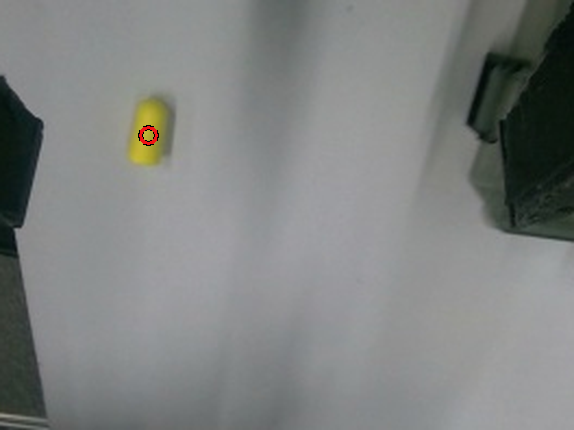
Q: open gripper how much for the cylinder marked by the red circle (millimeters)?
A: 13 mm
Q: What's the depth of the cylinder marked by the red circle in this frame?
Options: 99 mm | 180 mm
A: 180 mm
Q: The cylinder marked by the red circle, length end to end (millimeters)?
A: 24 mm
